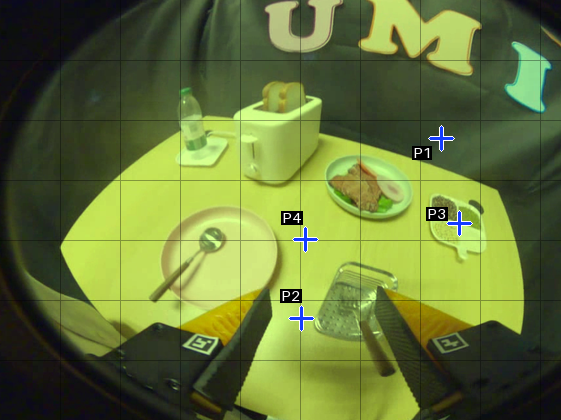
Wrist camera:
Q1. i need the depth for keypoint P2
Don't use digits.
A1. Twenty-eight centimetres.

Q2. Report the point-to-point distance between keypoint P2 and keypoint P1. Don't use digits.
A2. Seventy-one centimetres.

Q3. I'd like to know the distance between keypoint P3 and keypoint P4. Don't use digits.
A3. Thirty-four centimetres.

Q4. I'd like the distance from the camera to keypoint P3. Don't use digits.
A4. Thirty-four centimetres.

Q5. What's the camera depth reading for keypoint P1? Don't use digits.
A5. Fifty-one centimetres.

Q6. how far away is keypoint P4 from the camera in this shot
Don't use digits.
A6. Thirty-eight centimetres.

